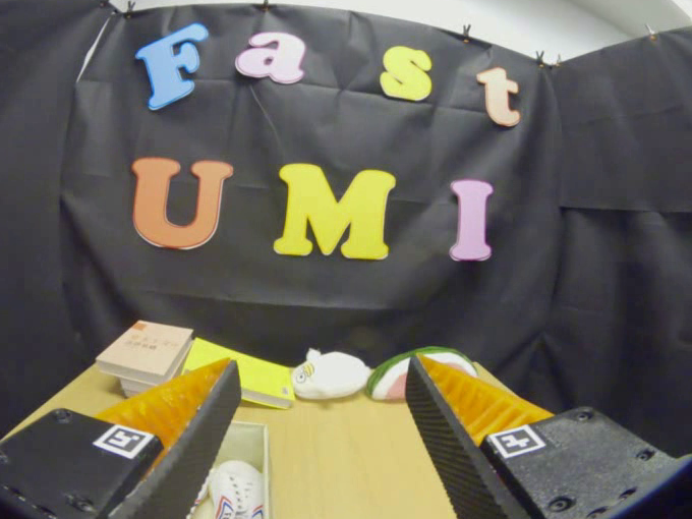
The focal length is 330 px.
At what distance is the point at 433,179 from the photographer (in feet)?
3.066

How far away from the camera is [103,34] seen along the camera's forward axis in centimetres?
60.9

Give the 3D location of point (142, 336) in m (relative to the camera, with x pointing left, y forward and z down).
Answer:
(0.465, 0.639, 0.219)

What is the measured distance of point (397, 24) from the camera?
0.795m

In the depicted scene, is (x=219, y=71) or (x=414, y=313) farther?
(x=414, y=313)

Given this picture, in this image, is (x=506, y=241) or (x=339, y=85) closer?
(x=339, y=85)

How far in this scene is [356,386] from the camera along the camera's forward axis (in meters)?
0.727

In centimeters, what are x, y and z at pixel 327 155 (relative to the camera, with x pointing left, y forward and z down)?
(5.0, 86.0, -32.8)

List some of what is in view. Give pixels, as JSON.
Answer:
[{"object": "wooden table", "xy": [357, 475]}]

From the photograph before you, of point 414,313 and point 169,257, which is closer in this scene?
point 169,257

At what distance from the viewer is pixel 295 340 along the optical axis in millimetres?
948

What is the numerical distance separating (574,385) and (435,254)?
2.657 feet

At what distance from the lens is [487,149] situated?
956mm

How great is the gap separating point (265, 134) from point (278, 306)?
0.559 m

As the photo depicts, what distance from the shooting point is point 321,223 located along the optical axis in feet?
2.963

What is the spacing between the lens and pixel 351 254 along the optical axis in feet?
3.066

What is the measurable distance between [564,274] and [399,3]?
4.176 ft

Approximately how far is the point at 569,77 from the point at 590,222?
0.647 metres
